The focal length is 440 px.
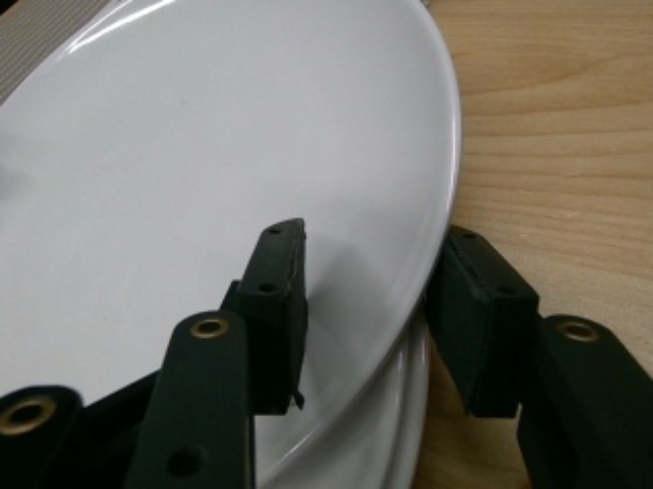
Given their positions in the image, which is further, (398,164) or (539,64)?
(539,64)

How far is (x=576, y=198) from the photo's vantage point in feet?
0.421

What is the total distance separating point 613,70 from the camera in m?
0.150

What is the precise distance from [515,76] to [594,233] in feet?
0.239

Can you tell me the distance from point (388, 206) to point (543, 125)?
0.254 ft

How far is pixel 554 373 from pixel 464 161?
3.92 inches

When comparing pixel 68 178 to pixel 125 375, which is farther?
pixel 68 178

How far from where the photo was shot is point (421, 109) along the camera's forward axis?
0.109 meters

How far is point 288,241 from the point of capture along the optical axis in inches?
3.59

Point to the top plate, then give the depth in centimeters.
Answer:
(154,184), 17.2 centimeters

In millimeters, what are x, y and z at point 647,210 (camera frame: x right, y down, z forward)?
(88, -9, 119)

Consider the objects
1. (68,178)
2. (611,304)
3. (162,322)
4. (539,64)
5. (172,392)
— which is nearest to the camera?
(172,392)

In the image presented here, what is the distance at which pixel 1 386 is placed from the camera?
0.488ft

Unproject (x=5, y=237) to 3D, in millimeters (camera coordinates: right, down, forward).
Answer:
(-131, -3, 180)

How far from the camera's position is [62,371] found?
0.143 metres

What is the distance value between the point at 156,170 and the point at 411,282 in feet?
0.405

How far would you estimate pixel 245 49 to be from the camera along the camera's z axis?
0.566 ft

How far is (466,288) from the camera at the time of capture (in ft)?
0.254
